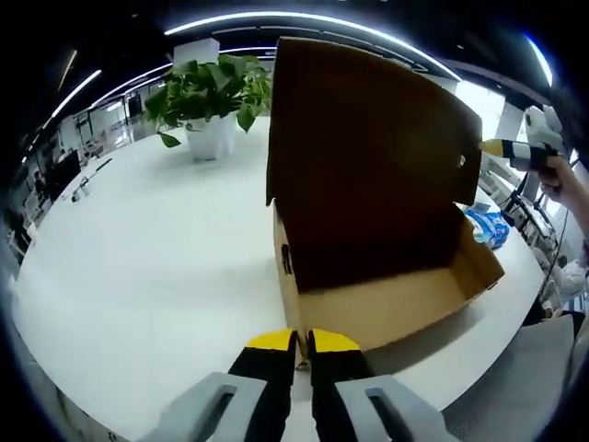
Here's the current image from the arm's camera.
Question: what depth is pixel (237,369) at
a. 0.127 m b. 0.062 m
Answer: b

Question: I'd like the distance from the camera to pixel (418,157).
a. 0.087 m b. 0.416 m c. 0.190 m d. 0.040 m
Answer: c

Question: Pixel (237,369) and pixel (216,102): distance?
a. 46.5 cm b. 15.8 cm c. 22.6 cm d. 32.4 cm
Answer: a

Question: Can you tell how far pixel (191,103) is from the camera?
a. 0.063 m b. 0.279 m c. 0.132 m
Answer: b

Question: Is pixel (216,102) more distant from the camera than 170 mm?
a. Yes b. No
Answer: a

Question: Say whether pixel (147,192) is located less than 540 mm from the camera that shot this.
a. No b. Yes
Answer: b

